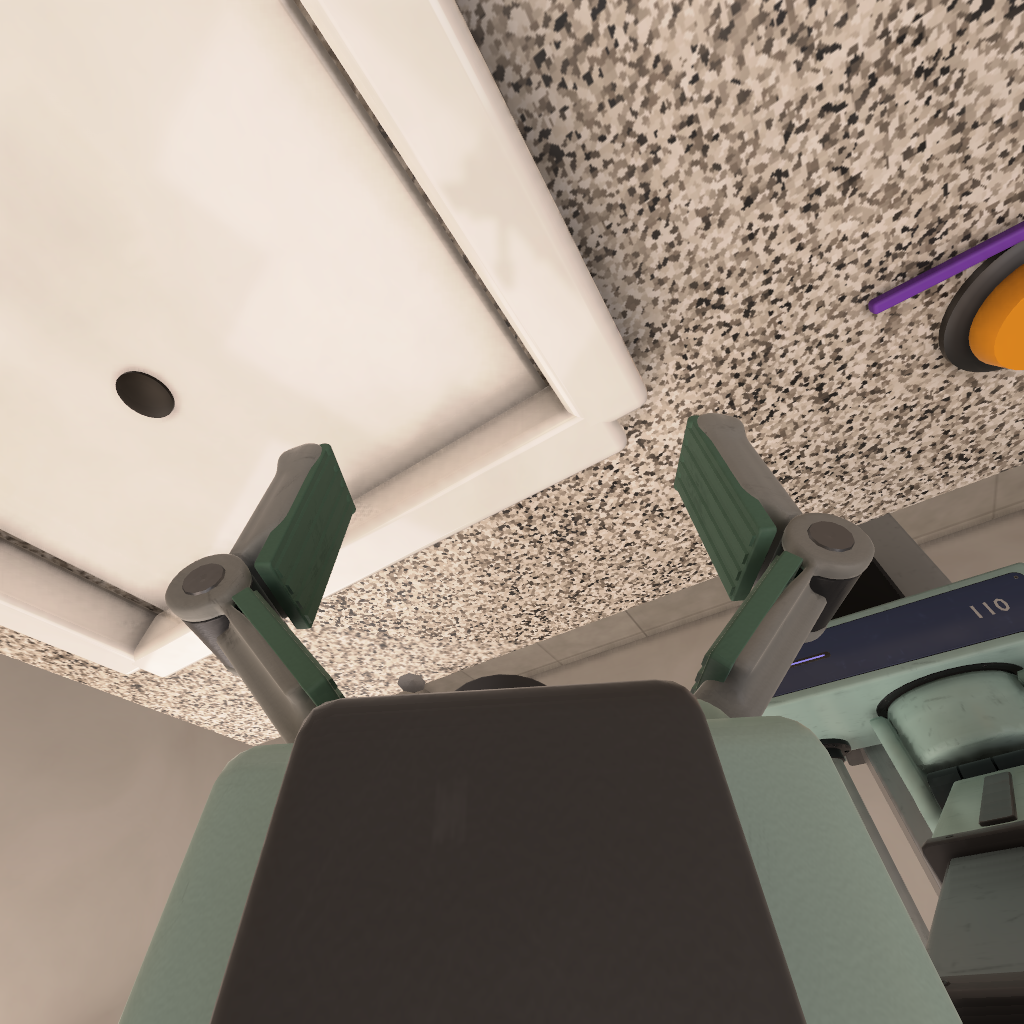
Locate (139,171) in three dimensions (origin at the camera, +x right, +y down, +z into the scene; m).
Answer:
(-0.221, -0.202, 0.279)

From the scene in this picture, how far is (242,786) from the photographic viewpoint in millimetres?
52

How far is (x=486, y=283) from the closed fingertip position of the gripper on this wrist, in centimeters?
18.8

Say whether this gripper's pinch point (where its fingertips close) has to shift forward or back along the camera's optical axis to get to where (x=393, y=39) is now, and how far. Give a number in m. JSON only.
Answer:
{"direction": "forward", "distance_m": 0.070}

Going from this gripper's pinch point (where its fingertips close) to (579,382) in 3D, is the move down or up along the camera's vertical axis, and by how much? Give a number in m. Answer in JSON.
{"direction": "up", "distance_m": 0.074}

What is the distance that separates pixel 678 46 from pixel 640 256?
0.102 metres

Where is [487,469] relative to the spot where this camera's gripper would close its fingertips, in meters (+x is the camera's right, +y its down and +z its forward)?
(-0.019, -0.019, 0.233)

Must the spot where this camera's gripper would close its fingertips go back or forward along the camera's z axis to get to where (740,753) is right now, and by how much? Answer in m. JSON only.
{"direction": "back", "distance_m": 0.085}

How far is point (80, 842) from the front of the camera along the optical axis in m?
1.174

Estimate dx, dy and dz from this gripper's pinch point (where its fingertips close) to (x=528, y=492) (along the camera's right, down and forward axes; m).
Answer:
(0.014, -0.002, 0.249)

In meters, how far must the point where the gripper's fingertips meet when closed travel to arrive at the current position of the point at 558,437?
0.220

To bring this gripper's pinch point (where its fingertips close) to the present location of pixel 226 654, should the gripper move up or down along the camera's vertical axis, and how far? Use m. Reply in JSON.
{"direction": "down", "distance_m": 0.042}

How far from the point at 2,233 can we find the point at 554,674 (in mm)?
2351

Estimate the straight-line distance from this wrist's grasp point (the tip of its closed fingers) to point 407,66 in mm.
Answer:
206

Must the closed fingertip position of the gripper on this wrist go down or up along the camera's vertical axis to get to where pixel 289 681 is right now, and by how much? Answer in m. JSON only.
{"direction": "down", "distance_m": 0.042}

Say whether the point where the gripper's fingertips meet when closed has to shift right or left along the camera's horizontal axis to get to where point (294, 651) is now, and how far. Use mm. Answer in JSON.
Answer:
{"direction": "left", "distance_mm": 37}

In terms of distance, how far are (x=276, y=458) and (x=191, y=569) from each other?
36.3 cm

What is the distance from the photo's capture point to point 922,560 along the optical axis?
82.1cm

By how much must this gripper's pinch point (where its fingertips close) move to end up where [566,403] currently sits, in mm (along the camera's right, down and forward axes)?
(39, -63, 197)

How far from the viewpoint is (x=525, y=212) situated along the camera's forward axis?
9.88 inches
